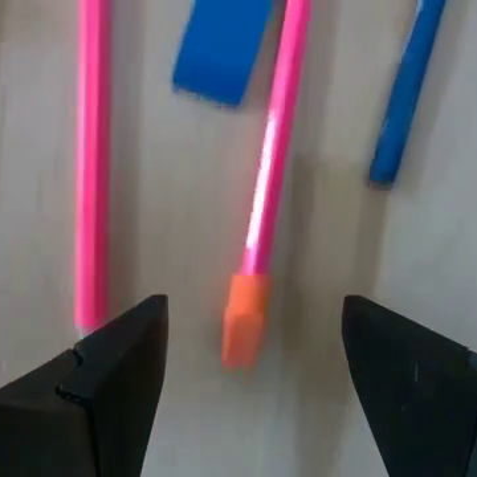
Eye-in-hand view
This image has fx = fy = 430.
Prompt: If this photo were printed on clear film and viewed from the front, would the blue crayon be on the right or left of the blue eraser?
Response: Right

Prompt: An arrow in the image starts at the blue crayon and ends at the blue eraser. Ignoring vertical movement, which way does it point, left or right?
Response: Left

